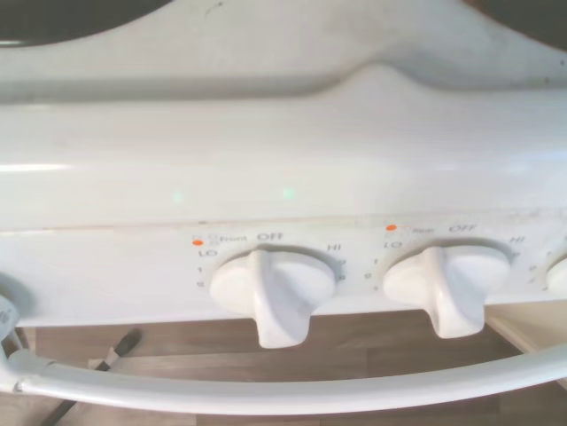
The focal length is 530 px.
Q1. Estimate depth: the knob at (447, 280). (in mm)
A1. ~195 millimeters

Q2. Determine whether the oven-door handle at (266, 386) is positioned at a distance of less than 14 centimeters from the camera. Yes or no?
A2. No

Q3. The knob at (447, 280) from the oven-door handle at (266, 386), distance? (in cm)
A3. ~15.1 centimeters

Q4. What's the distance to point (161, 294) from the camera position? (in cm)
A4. ~22.5 centimeters

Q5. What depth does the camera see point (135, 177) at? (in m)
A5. ~0.163 meters

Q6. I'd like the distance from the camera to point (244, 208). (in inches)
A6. ~6.9 inches

